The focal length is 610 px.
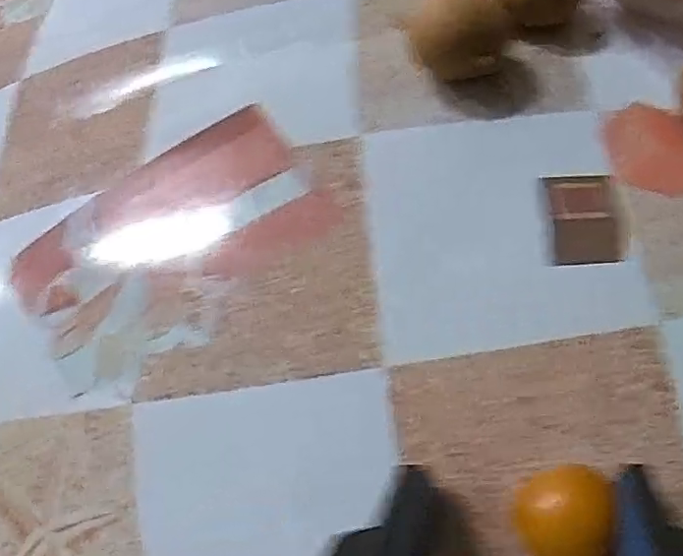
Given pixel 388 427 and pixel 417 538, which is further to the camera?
pixel 388 427

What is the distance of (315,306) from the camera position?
146 mm

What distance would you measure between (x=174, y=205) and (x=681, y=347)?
13.8 centimetres

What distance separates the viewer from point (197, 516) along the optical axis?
133 mm

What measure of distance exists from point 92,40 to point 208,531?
6.87 inches

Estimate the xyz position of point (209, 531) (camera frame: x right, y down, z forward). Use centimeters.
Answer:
(-3.4, 5.7, 13.1)

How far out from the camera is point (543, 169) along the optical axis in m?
0.150

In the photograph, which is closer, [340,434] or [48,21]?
[340,434]

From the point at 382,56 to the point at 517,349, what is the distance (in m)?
0.097

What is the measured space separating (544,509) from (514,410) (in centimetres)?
2.7

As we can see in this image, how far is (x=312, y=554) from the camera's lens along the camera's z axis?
0.125 meters

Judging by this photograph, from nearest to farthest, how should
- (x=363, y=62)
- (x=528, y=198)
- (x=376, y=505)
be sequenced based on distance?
1. (x=376, y=505)
2. (x=528, y=198)
3. (x=363, y=62)

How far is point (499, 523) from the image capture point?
0.392ft

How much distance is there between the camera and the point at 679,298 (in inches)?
5.11

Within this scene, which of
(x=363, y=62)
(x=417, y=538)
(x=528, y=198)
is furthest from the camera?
(x=363, y=62)

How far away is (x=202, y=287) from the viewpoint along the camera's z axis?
0.154 meters

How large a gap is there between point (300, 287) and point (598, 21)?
4.84 inches

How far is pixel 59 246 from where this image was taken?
0.556 feet

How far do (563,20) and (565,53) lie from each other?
0.011 metres

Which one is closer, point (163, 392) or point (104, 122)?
point (163, 392)

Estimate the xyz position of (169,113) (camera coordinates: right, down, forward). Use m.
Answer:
(-0.056, -0.050, 0.180)

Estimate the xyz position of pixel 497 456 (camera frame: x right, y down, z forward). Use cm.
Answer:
(3.3, 3.9, 12.5)

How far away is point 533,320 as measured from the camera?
0.135 meters
